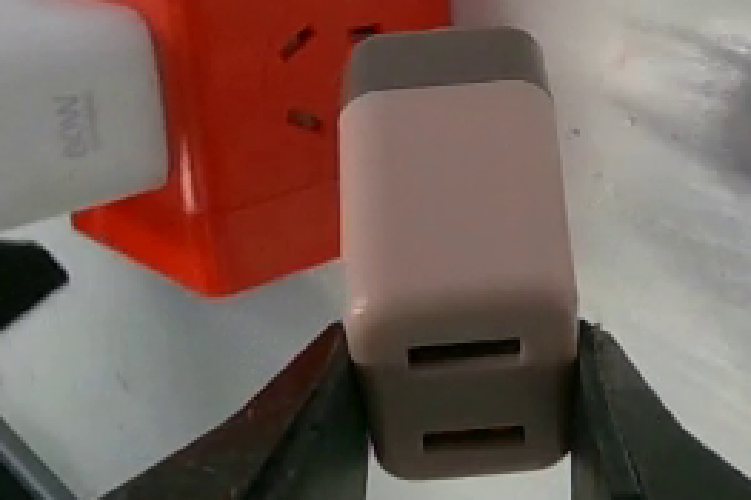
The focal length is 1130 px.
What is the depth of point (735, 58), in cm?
16.9
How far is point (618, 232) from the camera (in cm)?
19.7
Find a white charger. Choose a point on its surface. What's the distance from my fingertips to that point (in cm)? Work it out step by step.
Where the fingertips would meet: pixel (470, 351), depth ≈ 14.9 cm
White charger: pixel (461, 272), depth ≈ 12.1 cm
Ahead = object depth - fingertip depth = 12.1 - 14.9 = -2.8 cm
Right of the fingertips ≈ 0.0 cm
Down from the fingertips ≈ -1.2 cm
Total distance = √(ahead² + right² + down²) = √((-2.8)² + 0.0² + (-1.2)²) = 3.0 cm
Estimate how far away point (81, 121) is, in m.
0.172
